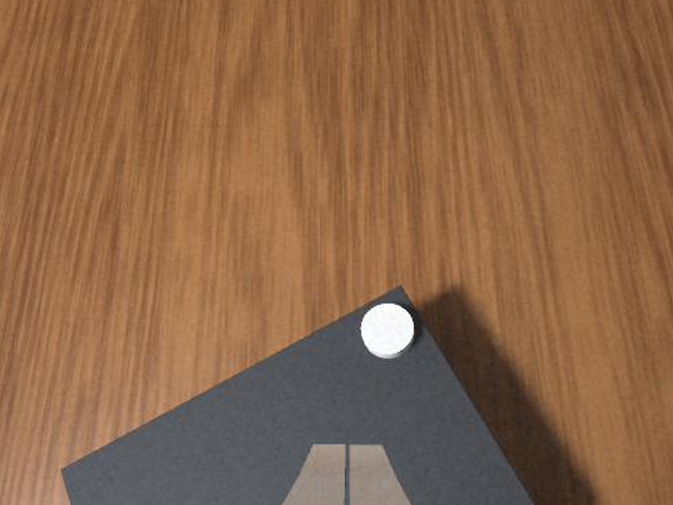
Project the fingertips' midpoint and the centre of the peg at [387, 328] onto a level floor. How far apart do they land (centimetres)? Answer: 7.9
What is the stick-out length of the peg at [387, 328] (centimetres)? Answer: 0.9
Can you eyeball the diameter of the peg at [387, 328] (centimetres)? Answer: 2.7
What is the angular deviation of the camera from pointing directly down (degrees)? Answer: 26
